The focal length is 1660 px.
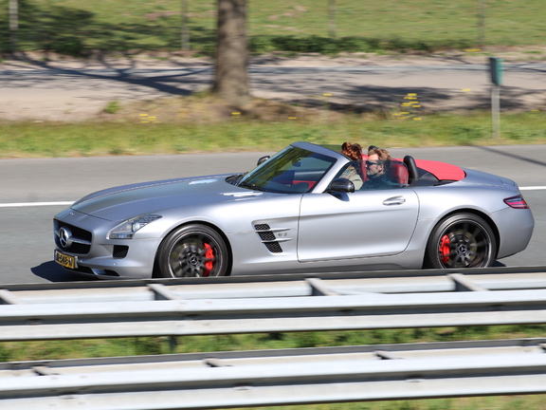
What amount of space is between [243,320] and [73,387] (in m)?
2.10

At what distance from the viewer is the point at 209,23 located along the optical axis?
239 ft

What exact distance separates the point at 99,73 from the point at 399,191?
3768cm

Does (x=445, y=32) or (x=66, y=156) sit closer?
(x=66, y=156)

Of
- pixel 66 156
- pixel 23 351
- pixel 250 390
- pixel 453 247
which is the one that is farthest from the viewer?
pixel 66 156

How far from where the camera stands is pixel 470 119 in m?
37.7

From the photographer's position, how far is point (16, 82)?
4734 centimetres

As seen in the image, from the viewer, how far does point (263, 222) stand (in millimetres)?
14641

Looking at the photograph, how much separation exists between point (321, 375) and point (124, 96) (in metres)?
35.4

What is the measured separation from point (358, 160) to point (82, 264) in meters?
2.84

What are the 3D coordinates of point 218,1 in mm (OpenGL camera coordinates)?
(-1249, 4660, -38155)

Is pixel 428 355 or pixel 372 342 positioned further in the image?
pixel 372 342

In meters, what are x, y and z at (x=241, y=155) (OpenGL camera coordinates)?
(-0.57, 0.89, -29.94)

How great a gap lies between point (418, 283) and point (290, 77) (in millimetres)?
39929

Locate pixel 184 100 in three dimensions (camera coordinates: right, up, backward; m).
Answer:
(-2.07, 2.45, -38.94)

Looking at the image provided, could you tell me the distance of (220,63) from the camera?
128ft

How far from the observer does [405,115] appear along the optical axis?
127 ft

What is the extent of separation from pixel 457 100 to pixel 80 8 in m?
35.5

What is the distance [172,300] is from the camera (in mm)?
9452

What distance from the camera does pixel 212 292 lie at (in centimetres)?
1054

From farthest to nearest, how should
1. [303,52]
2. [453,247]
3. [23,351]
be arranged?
[303,52]
[453,247]
[23,351]

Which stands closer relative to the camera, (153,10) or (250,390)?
(250,390)

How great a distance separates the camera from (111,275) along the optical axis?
14.4m
